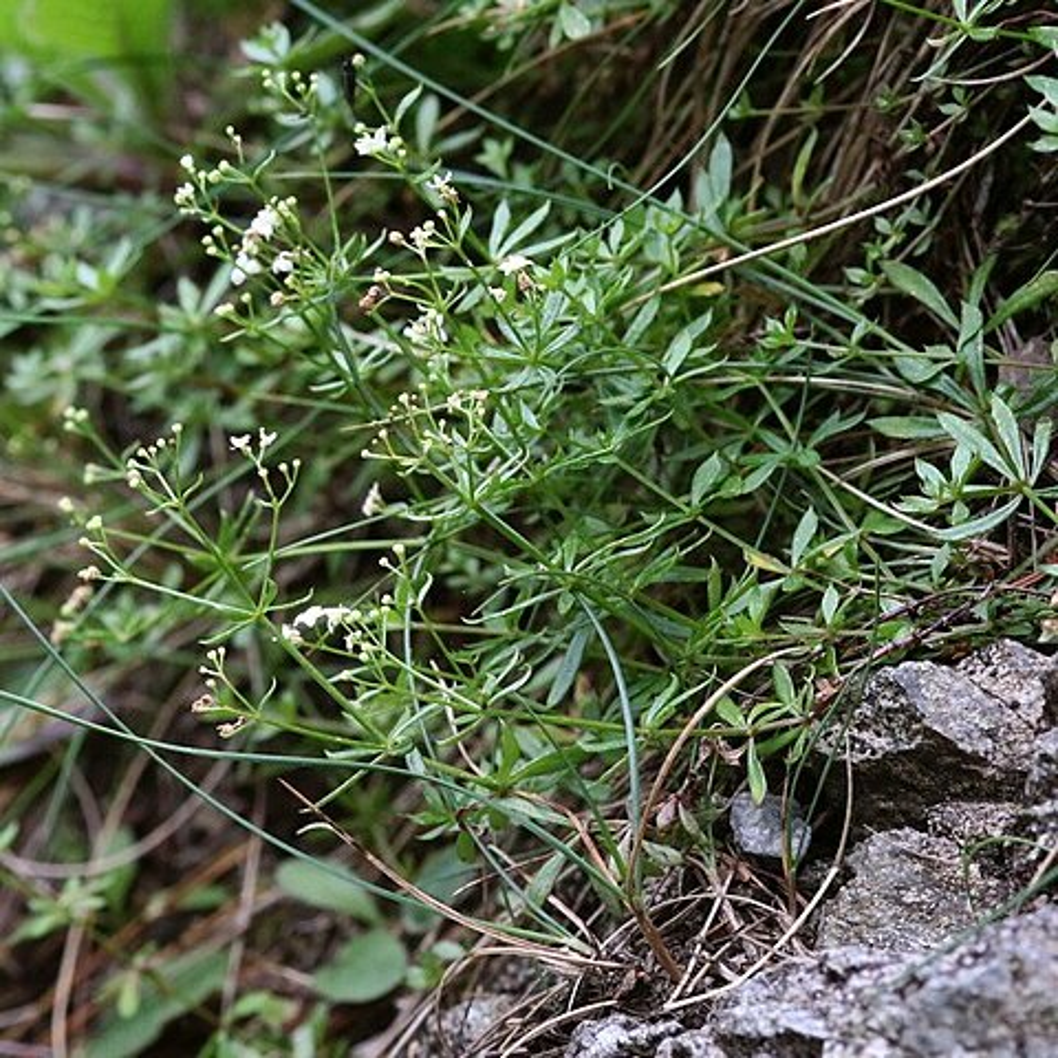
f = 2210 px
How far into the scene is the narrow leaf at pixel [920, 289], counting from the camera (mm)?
441 millimeters.

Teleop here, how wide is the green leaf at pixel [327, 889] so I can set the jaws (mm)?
11 millimeters.

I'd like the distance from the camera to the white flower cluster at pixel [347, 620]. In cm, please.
39.7 centimeters.

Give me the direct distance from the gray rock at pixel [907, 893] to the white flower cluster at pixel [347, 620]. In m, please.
0.111 meters.

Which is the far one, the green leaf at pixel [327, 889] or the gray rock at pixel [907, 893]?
The green leaf.

